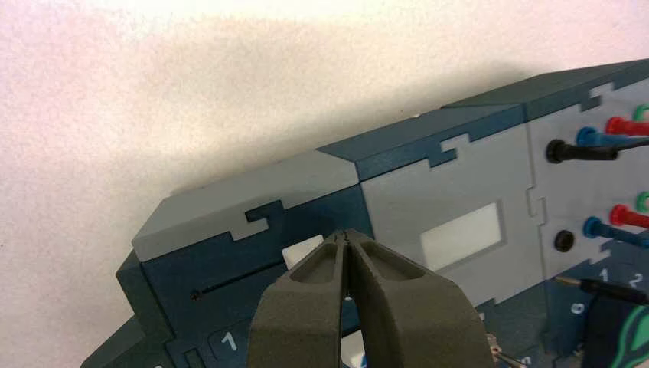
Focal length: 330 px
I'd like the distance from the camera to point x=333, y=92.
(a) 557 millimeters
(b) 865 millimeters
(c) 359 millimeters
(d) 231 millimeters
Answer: d
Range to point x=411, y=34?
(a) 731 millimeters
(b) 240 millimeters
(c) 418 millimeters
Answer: b
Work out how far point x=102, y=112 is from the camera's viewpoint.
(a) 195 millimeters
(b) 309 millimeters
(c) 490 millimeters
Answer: a
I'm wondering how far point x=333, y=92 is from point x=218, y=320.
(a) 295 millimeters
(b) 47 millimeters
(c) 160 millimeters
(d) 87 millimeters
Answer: c
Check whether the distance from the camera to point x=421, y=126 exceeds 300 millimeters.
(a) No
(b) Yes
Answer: a
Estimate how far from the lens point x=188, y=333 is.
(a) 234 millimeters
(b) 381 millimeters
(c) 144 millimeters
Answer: c
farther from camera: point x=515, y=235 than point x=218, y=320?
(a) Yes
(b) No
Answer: a
